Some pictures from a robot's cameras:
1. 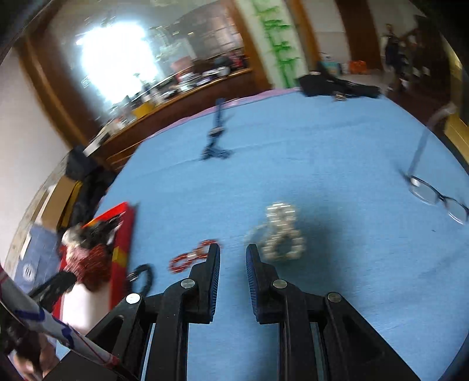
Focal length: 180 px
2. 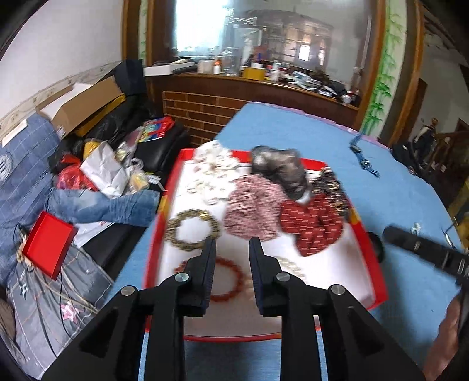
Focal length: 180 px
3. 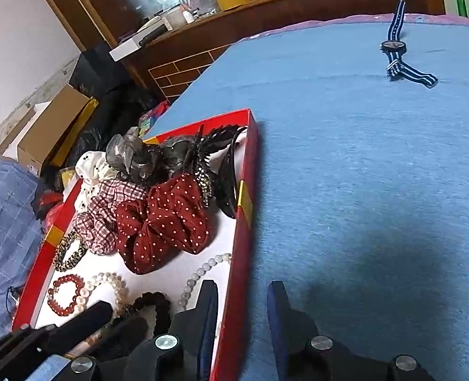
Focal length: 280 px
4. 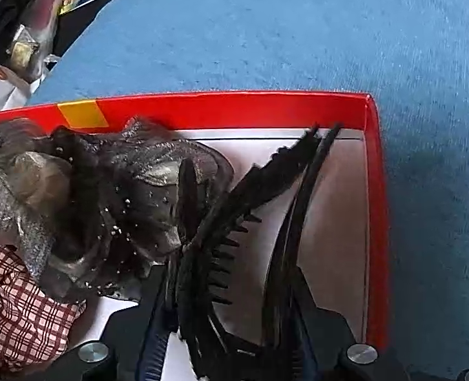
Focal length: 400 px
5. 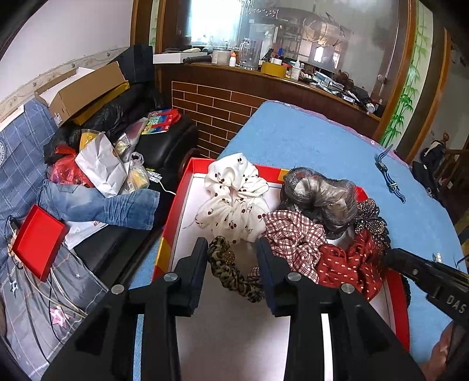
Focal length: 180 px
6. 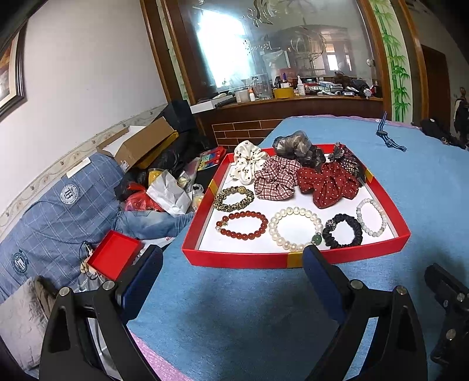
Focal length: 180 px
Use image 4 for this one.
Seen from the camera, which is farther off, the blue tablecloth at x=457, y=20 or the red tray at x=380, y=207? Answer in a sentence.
Seen from the camera, of the blue tablecloth at x=457, y=20 and the red tray at x=380, y=207 the further one is the blue tablecloth.
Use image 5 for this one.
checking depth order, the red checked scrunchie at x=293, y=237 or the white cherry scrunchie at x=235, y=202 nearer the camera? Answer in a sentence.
The nearer to the camera, of the red checked scrunchie at x=293, y=237 and the white cherry scrunchie at x=235, y=202, is the red checked scrunchie.
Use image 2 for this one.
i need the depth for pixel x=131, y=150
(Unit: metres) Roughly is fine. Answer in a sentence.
By my estimate, pixel x=131, y=150 is 0.78m from the camera.
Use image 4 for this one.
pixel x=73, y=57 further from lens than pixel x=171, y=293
yep
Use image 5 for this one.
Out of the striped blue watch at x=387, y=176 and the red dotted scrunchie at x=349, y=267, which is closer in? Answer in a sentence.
Of the red dotted scrunchie at x=349, y=267 and the striped blue watch at x=387, y=176, the one nearer the lens is the red dotted scrunchie.
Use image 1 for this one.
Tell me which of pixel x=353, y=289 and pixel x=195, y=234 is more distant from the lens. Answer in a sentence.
Of pixel x=353, y=289 and pixel x=195, y=234, the camera is farther from pixel x=195, y=234.
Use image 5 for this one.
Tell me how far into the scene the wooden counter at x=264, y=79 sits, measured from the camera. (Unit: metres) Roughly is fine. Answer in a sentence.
The distance from the camera to the wooden counter at x=264, y=79 is 0.63m.
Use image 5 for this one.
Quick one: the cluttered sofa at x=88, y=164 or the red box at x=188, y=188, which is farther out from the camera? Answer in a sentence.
Depth comparison of the red box at x=188, y=188 and the cluttered sofa at x=88, y=164: the farther is the cluttered sofa.
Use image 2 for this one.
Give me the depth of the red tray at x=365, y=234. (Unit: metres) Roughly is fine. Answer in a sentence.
Relative to the camera, the red tray at x=365, y=234 sits at a depth of 0.20m.
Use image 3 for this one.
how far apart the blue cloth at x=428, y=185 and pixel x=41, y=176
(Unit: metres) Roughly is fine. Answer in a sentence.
The vector from the blue cloth at x=428, y=185 to pixel x=41, y=176 has a length of 1.22m.
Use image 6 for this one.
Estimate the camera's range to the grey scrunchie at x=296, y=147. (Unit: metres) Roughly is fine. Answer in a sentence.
The distance between the lens and the grey scrunchie at x=296, y=147 is 0.28m.
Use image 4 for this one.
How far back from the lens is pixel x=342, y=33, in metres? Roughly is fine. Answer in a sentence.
The scene depth at pixel x=342, y=33 is 0.21m.
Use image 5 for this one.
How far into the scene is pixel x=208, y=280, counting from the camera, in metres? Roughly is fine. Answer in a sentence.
The picture puts pixel x=208, y=280 at a depth of 0.14m.
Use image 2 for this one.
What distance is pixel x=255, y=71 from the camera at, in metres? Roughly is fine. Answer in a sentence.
The camera is separated from pixel x=255, y=71 by 0.66m.
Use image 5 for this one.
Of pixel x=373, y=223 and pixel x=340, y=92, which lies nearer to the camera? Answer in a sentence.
Of pixel x=373, y=223 and pixel x=340, y=92, the one in front from the camera's view is pixel x=373, y=223.
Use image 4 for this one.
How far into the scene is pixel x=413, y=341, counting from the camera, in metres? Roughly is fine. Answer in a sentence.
The camera sees pixel x=413, y=341 at a depth of 0.13m.
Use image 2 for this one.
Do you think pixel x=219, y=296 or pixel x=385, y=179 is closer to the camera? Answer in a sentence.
Comparing pixel x=219, y=296 and pixel x=385, y=179, the smaller distance from the camera belongs to pixel x=219, y=296.
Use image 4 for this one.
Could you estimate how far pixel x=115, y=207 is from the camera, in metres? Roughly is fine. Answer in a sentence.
The z-distance from the camera to pixel x=115, y=207 is 0.13m.
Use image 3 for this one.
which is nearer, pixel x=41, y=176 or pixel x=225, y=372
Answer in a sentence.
Weighing pixel x=41, y=176 against pixel x=225, y=372 for camera distance, the nearer is pixel x=225, y=372.
